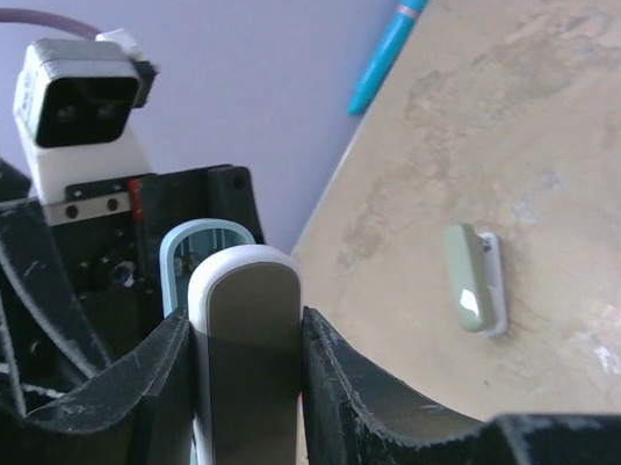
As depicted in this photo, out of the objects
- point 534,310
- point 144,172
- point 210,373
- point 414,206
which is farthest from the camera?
point 414,206

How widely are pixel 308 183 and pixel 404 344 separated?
0.39 meters

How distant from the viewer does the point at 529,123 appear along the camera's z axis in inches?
21.41

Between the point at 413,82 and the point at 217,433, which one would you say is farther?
the point at 413,82

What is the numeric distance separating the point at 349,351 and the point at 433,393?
45.7 cm

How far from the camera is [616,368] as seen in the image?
1.312ft

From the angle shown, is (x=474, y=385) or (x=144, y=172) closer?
(x=144, y=172)

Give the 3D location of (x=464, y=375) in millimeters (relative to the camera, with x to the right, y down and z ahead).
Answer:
(148, 139, 503)

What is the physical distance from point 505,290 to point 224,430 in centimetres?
42.4

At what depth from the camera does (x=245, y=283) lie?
0.12 meters

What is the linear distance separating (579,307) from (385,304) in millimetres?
230

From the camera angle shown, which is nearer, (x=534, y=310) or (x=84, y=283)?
(x=84, y=283)

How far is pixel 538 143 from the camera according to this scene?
0.53 meters

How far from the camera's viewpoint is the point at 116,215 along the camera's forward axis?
23.3 centimetres

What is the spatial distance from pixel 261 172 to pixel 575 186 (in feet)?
1.58

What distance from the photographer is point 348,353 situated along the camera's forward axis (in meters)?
0.10

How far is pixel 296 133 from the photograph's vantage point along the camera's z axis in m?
0.84

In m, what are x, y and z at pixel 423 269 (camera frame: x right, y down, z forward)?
(0.127, 0.043, 0.594)

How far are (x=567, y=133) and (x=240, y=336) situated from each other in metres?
0.47

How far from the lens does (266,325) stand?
12.5 centimetres

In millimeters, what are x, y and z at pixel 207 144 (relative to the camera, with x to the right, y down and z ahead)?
(-163, -138, 782)

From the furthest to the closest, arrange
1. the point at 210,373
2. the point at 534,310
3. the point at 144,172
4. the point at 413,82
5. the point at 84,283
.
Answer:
the point at 413,82, the point at 534,310, the point at 144,172, the point at 84,283, the point at 210,373

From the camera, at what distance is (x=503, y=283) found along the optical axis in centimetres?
50.4
